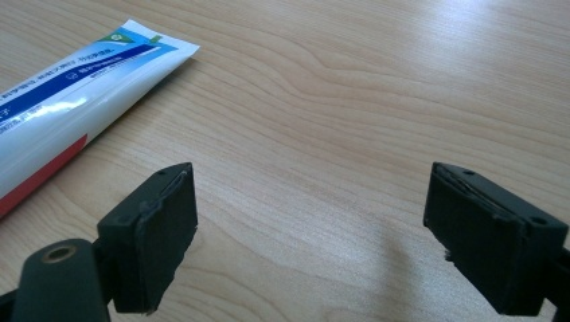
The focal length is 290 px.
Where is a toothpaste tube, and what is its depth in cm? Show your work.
Position in the image: (66, 103)
Edges: (46, 69), (100, 132)
Size in the image = sqrt((100 - 46)^2 + (132 - 69)^2) = 83 px
True size: about 4.0 cm
Distance = focal length * true size / size in the image = 290 * 4.0 / 83 = 14.0 cm
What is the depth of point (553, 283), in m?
0.060
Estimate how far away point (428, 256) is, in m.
0.115
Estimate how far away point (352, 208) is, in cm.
12.6
